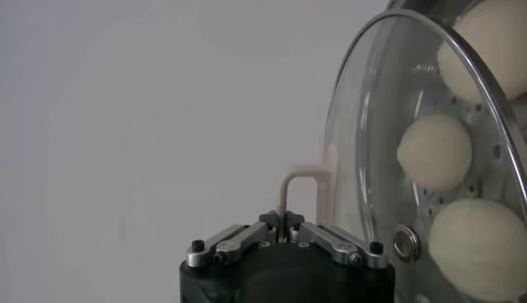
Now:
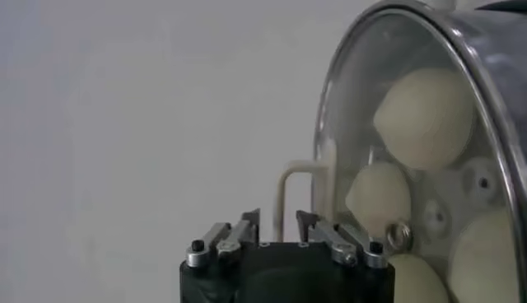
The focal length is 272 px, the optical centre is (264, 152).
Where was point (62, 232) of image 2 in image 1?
[96, 218]
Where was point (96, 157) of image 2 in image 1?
[131, 144]
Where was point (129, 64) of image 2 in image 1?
[164, 53]
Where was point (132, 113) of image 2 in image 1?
[167, 100]
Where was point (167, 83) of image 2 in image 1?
[201, 70]
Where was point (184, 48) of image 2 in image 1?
[218, 36]
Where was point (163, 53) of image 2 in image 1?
[197, 41]
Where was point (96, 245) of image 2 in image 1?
[129, 232]
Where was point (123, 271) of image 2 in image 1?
[155, 258]
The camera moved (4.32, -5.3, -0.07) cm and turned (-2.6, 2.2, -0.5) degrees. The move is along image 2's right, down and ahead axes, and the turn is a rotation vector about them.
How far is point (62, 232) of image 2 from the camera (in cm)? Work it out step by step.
Match in image 1: (96, 218)
Lens distortion: small
Corrected for the turn = (96, 218) rotated by (2.6, -2.2, 0.5) degrees = (82, 205)
Parallax in y = 205 − 232 = -27 px
Pixels from centre = 205 − 152 = 53 px
Depth = (focal length × move down − pixels from centre × move ahead) / parallax = (272 × (-5.3) − 53 × (-0.07)) / (-27) = (-1441.6 − (-3.71)) / (-27) = -1437.89 / (-27) = 53.3 cm
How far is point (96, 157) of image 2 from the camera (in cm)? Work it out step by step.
Match in image 1: (131, 144)
Lens distortion: small
Corrected for the turn = (131, 144) rotated by (2.6, -2.2, 0.5) degrees = (118, 130)
Parallax in y = 130 − 157 = -27 px
Pixels from centre = 130 − 152 = -22 px
Depth = (focal length × move down − pixels from centre × move ahead) / parallax = (272 × (-5.3) − (-22) × (-0.07)) / (-27) = (-1441.6 − 1.54) / (-27) = -1443.14 / (-27) = 53.4 cm
